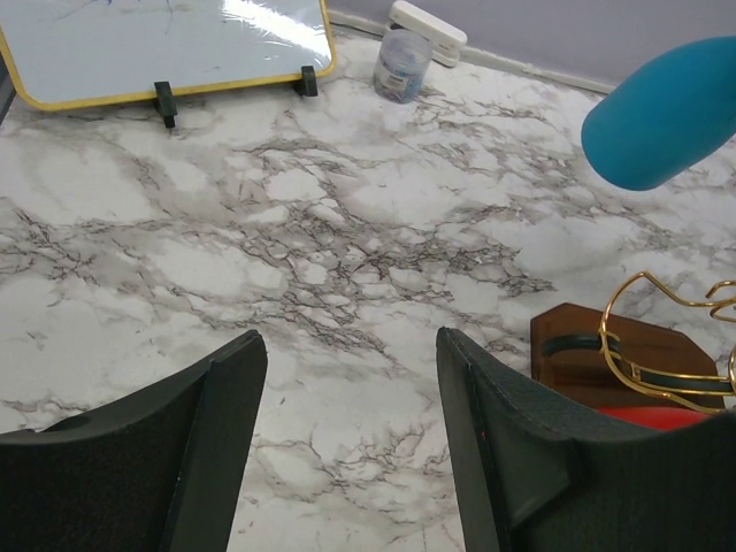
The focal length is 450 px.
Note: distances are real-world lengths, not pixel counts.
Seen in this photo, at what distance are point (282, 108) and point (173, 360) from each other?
0.952 feet

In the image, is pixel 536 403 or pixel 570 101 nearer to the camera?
pixel 536 403

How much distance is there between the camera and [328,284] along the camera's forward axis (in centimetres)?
41.4

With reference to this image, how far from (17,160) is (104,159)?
0.067 m

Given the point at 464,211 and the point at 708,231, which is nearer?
the point at 464,211

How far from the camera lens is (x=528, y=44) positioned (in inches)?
24.59

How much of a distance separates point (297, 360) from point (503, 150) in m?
0.360

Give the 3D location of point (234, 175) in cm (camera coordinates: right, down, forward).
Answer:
(-13.5, -10.4, 43.8)

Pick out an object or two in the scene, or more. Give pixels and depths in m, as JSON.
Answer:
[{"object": "blue bowl", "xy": [662, 114], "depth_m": 0.288}]

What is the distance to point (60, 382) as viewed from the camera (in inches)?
12.89

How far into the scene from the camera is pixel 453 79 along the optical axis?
1.905 feet

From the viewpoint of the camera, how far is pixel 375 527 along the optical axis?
0.339 m

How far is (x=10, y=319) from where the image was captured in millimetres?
337

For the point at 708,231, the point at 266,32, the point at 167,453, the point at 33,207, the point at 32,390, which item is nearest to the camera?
the point at 167,453

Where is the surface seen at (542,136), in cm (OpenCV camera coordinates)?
(21.9, -18.8, 57.8)

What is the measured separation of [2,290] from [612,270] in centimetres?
58.2

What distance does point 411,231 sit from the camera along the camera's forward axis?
462 millimetres

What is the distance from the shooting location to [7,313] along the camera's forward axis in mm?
338
